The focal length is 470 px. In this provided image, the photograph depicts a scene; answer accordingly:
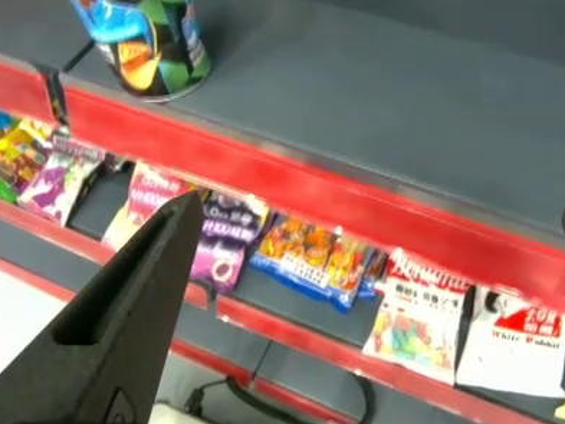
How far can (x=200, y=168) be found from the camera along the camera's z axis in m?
0.327

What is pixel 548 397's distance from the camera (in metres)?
0.561

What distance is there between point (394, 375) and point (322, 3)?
477mm

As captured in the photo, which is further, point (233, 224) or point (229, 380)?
point (229, 380)

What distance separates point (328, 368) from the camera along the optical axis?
101.3cm

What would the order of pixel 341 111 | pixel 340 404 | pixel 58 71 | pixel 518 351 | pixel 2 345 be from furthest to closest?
1. pixel 2 345
2. pixel 340 404
3. pixel 518 351
4. pixel 58 71
5. pixel 341 111

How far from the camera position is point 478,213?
25.3 centimetres

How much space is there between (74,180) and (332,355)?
20.00 inches

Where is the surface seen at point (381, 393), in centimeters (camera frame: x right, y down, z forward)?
(21.0, 38.5, 97.3)

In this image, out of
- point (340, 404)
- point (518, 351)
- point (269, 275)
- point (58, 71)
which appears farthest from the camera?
point (340, 404)

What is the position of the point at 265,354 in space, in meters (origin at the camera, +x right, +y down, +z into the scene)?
(-0.035, 0.316, 1.050)

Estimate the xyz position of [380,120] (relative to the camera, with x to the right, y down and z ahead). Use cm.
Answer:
(6.3, -5.9, 30.0)

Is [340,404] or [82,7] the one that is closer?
[82,7]

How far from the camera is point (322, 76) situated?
32.7 cm

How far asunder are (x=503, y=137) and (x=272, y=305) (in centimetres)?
46.9

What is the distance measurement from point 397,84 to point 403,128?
41 mm

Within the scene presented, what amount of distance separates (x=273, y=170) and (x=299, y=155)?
20 millimetres

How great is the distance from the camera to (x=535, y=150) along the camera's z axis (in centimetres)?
27.4

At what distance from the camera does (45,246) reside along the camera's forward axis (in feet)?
4.146

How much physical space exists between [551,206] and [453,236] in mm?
57

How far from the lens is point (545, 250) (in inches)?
9.52

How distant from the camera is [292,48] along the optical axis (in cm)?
34.8

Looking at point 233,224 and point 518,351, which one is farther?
point 233,224
